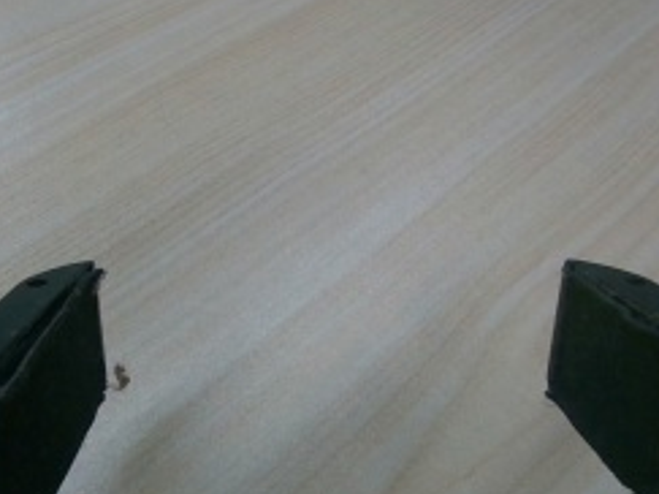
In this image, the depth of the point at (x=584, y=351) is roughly 90 millimeters.
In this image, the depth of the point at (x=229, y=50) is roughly 180 millimeters.
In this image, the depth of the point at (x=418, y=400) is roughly 127 millimeters.
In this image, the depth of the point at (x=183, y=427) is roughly 118 millimeters.
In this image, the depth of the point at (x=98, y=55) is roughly 173 millimeters.
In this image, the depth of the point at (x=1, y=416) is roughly 62 millimeters.
